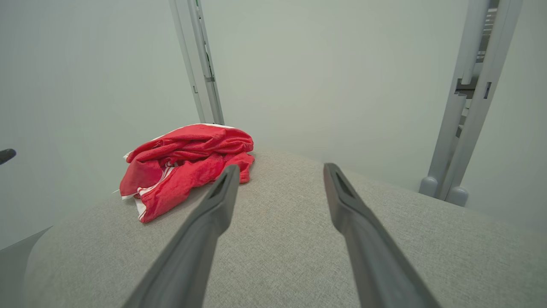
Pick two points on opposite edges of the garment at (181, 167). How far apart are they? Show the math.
Real size ≈ 27.1 cm
Edges: (120, 192), (252, 139)
Size in the image = √((252 − 120)² + (192 − 139)²) = 142 px
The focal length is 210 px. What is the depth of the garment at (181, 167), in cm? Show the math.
Distance from the camera = focal length × real size / size in the image = 210 × 27.1 / 142 = 40.1 cm
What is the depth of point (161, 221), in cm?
33.0
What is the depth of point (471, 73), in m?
0.442
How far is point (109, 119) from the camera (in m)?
0.876
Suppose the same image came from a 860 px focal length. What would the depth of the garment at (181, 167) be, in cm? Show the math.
Distance from the camera = focal length × real size / size in the image = 860 × 27.1 / 142 = 164.1 cm
